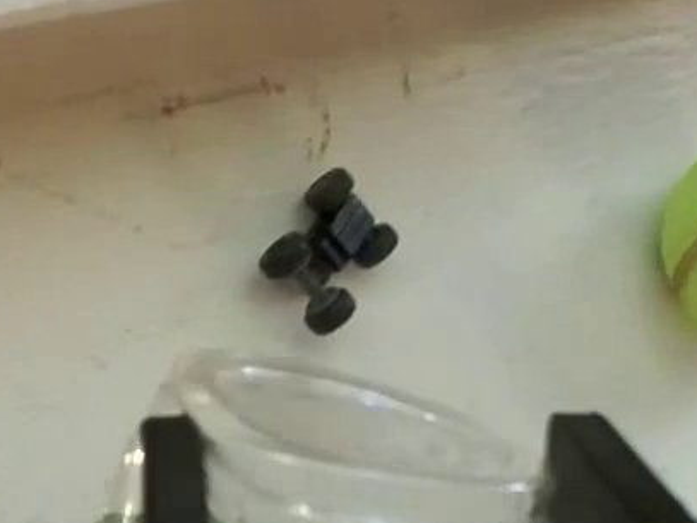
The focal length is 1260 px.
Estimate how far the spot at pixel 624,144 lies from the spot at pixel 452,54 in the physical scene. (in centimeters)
It comes to 6.9 cm.
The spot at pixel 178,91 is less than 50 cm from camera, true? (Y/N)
Y
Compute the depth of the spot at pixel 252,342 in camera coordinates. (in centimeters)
Around 31.7 cm.
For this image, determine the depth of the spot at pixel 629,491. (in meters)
About 0.147 m.
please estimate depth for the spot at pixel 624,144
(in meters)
Somewhere near 0.406 m.
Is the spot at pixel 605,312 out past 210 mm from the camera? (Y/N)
Y
